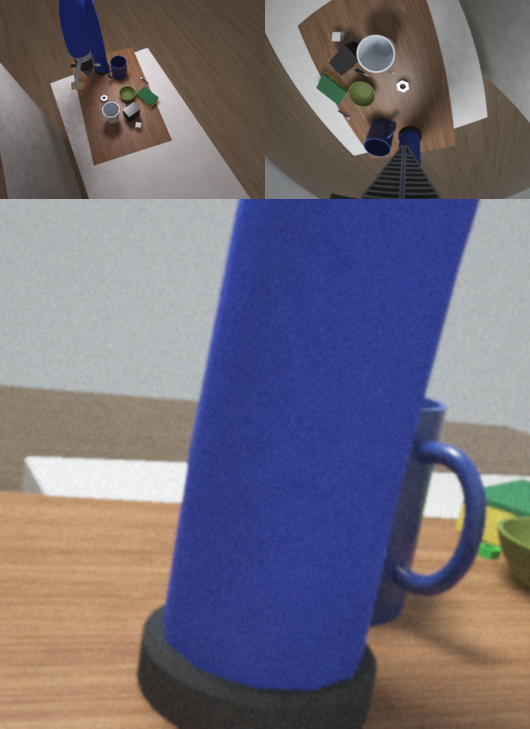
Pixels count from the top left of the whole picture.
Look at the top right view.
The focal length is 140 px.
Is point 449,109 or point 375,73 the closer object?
point 375,73

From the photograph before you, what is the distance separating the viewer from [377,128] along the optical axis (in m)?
0.446

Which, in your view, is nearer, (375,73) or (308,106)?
(375,73)

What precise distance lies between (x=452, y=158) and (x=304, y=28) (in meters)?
1.887

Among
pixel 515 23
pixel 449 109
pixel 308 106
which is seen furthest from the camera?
pixel 308 106

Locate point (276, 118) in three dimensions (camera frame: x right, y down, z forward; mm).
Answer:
(-1880, 218, 1598)

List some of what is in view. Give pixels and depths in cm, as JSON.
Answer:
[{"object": "plug", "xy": [361, 72], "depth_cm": 40.8}, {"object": "block", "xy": [345, 57], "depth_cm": 32.8}, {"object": "cup", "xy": [375, 53], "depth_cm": 37.7}, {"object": "bowl", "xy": [361, 94], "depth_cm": 45.2}, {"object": "nut", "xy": [402, 88], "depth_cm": 42.2}, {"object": "sponge", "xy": [332, 88], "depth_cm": 41.8}]

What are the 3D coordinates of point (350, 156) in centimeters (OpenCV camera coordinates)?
(-67.7, 78.7, 177.8)

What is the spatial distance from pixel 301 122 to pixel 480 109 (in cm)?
196.5

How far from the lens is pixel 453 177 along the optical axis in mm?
1828

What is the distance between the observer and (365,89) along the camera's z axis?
0.443 meters

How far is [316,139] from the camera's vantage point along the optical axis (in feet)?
5.546

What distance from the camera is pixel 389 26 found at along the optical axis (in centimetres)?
34.4

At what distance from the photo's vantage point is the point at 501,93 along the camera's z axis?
3.566 feet

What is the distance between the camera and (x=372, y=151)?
45.7cm

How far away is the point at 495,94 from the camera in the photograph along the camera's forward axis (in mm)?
1102

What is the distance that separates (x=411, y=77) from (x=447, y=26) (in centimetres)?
18.5

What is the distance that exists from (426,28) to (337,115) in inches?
17.03
